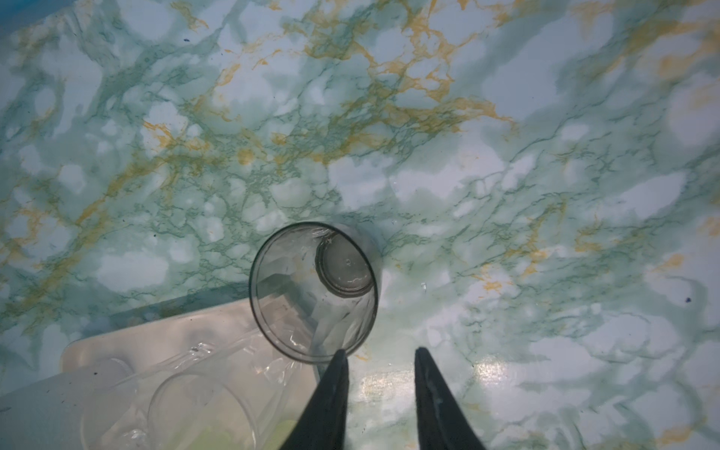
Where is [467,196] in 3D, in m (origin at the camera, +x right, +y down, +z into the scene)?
(0.068, -0.015, 0.195)

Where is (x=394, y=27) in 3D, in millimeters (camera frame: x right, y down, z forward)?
(11, -138, 195)

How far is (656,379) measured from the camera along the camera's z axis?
18.3 cm

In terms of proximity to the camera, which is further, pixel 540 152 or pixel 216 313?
pixel 216 313

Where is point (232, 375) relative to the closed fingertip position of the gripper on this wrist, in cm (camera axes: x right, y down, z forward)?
(-8.8, 3.9, 5.8)

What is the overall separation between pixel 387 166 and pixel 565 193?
132 mm

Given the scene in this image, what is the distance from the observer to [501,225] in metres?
0.19

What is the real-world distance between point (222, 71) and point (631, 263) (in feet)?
1.16

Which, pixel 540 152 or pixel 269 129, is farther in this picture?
pixel 269 129

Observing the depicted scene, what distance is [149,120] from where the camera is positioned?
23.3 cm

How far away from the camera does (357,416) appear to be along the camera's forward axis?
221mm

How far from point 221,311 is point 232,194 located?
10.2 cm

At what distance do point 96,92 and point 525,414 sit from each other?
46.4cm

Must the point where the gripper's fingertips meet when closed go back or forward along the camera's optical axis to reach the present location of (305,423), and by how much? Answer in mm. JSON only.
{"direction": "back", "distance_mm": 35}

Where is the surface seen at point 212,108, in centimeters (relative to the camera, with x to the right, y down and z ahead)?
(-14.8, -9.1, 22.3)

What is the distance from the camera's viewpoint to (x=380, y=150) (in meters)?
0.20

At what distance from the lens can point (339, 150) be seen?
208 millimetres

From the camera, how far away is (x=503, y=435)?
0.664 ft

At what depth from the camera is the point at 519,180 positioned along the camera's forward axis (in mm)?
189

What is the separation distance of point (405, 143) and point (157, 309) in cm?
28.0

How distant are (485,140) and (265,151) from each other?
7.09 inches

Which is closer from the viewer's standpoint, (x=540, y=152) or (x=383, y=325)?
(x=540, y=152)

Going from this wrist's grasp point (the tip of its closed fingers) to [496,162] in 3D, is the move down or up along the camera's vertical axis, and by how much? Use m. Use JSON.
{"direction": "up", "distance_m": 0.089}

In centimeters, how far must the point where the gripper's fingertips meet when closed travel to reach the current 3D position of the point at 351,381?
15.2

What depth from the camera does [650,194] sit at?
0.578ft
